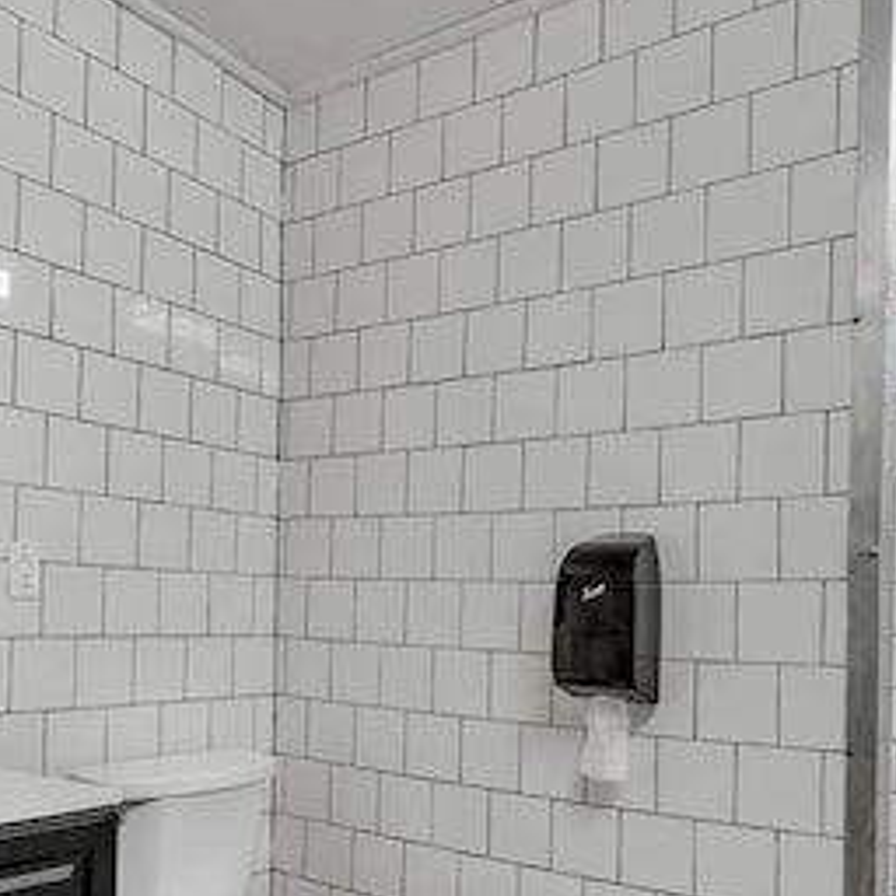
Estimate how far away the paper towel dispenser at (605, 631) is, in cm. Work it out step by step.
Edges: (608, 536), (604, 697)
Physical size ≈ 31.6 cm
Size in the image = sqrt((608 - 604)^2 + (697 - 536)^2) = 161 px
Focal length ≈ 1090 px
Depth = focal length * physical size / size in the image = 1090 * 31.6 / 161 = 213.9 cm
